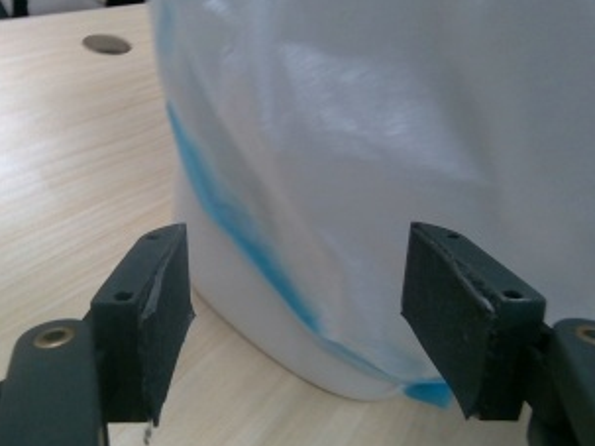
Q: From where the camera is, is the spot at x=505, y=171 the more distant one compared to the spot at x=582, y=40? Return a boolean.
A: True
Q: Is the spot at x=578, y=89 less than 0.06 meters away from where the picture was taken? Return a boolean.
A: False
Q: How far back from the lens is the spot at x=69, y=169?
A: 0.291 meters.
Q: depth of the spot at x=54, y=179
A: 0.279 meters.
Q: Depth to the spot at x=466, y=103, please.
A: 0.125 meters.
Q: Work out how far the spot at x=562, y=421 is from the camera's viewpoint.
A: 0.067 meters.
